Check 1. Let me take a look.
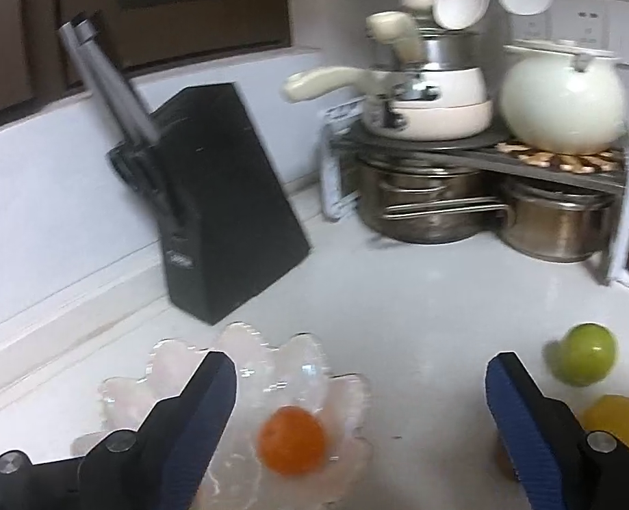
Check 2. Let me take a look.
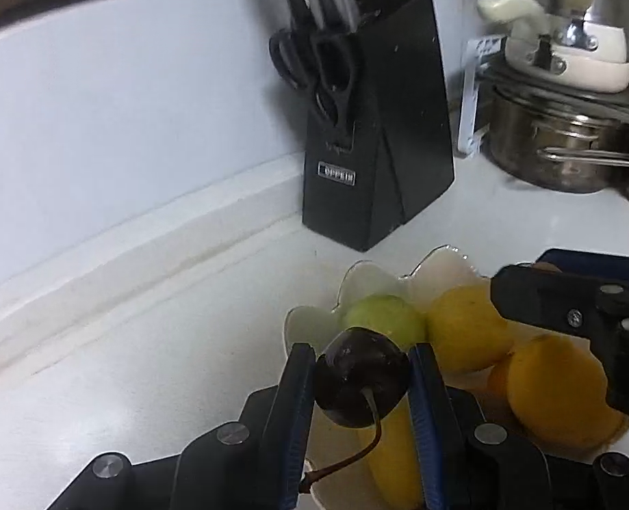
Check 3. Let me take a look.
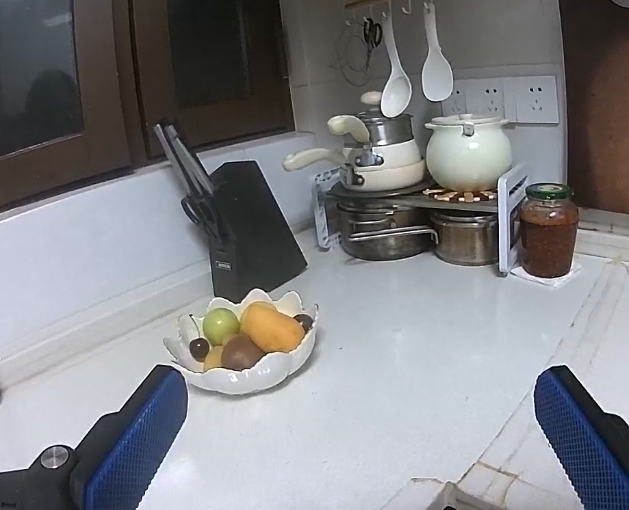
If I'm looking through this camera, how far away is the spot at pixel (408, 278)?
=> around 0.716m
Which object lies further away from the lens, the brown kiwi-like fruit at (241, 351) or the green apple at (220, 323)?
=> the green apple
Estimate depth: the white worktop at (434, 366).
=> around 0.473m
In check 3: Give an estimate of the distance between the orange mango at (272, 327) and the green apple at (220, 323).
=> around 0.106m
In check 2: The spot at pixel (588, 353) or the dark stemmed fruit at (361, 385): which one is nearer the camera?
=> the dark stemmed fruit at (361, 385)
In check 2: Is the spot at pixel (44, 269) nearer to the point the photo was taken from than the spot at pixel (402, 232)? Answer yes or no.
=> yes
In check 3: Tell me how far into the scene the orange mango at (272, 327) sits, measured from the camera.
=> around 0.471m
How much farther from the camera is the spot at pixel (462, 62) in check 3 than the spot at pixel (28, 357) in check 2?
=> 0.446m
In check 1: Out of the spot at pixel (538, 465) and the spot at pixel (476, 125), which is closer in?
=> the spot at pixel (538, 465)
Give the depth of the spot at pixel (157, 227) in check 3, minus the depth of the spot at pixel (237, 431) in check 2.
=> 0.620m
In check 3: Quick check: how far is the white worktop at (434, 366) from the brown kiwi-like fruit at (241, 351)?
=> around 0.227m
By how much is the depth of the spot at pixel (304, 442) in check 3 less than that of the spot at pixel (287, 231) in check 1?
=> 0.098m
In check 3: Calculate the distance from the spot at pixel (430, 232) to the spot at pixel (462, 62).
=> around 0.356m
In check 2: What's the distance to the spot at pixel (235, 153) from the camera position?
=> around 0.384m
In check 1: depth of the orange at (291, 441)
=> around 0.247m
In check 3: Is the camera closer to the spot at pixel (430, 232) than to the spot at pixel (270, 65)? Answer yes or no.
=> yes
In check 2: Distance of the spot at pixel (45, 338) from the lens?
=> around 0.308m
